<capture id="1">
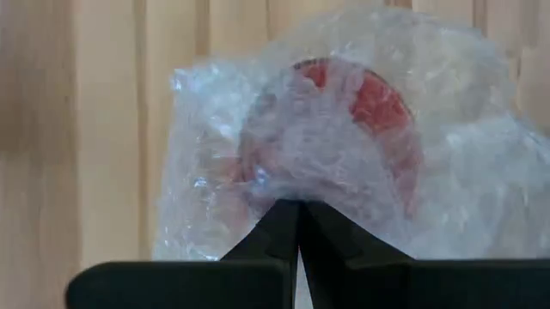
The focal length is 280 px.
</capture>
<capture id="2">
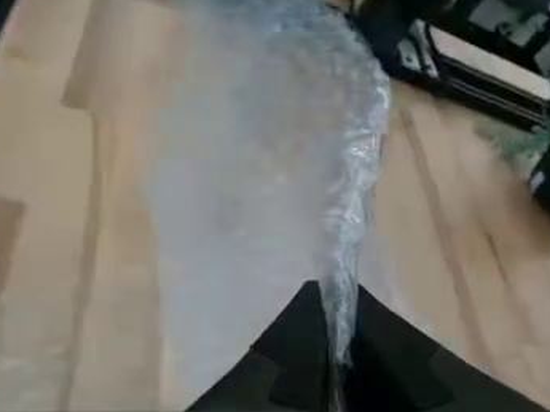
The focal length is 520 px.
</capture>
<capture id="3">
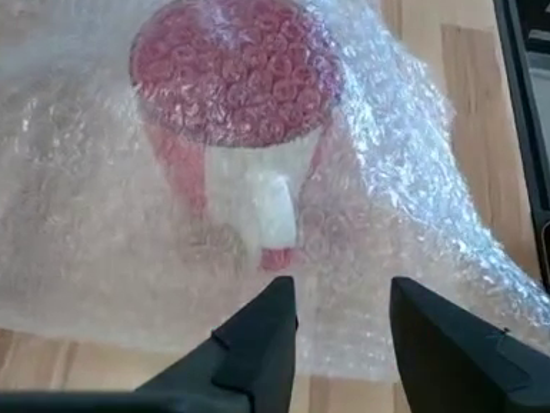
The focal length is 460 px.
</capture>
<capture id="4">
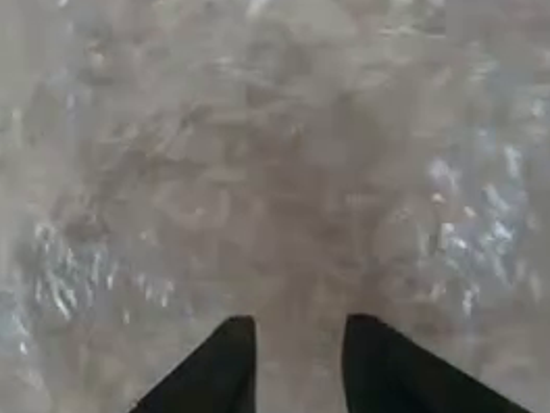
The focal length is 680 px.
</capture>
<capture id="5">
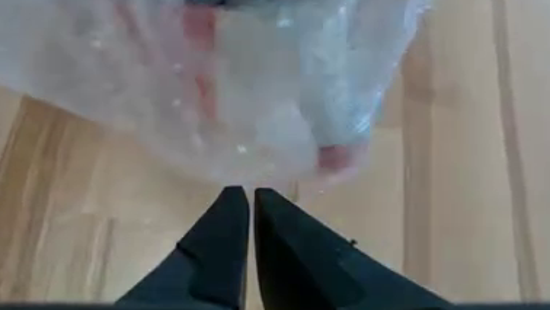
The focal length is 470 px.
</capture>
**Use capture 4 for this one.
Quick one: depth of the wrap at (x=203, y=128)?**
Looks like 115 mm.

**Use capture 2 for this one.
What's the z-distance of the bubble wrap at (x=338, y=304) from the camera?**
Roughly 90 mm.

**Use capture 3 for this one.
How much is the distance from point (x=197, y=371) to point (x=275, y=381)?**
I get 14 mm.

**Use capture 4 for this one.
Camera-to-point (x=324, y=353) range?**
It's 115 mm away.

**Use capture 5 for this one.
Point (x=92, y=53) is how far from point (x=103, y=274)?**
roughly 107 mm

